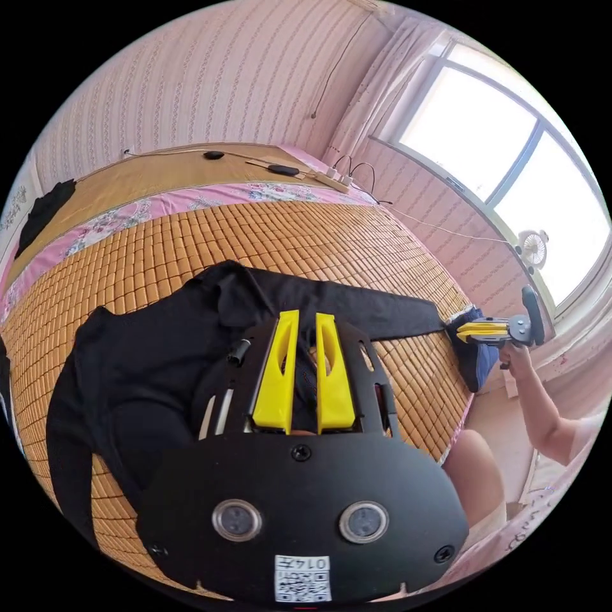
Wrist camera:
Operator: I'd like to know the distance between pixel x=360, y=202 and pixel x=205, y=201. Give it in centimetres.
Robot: 72.6cm.
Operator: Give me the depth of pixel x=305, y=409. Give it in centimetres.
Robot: 23.6cm.
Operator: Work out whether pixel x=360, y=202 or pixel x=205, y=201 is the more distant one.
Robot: Pixel x=360, y=202.
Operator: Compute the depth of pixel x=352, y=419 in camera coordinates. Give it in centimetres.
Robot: 6.1cm.
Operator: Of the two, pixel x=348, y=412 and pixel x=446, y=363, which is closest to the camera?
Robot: Pixel x=348, y=412.
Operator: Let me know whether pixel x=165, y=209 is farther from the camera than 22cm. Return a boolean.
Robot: True
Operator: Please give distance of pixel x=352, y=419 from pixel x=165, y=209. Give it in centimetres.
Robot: 63.8cm.
